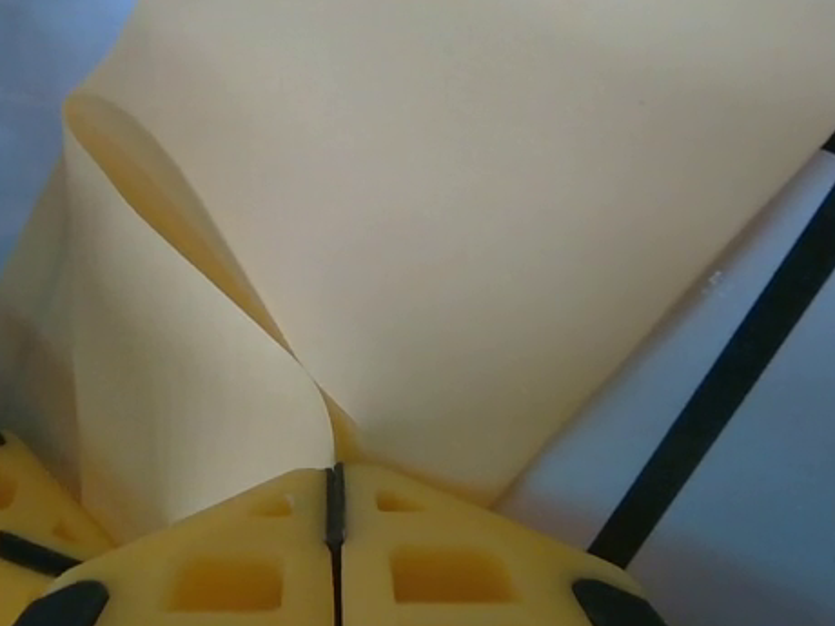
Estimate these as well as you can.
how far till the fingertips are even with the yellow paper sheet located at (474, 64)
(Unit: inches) 0.8 in
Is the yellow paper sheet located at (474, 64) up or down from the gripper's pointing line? up
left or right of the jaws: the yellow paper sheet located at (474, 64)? right
